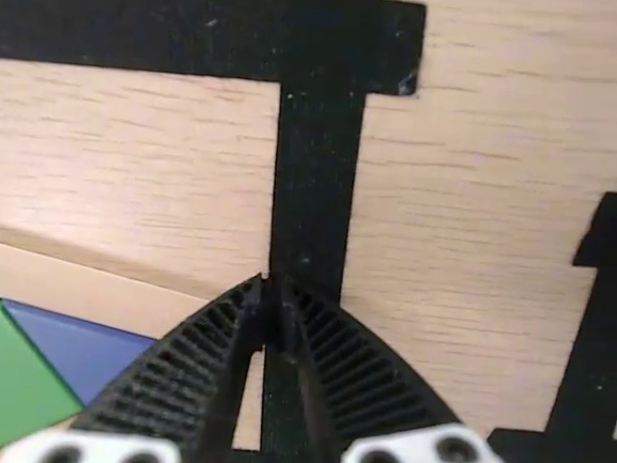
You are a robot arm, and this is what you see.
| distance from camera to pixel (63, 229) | 11.8 cm |
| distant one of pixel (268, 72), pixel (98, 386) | Pixel (98, 386) |
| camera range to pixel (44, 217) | 11.7 cm |
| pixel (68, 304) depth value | 12.4 cm |
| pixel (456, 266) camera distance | 11.9 cm |
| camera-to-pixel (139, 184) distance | 11.3 cm |
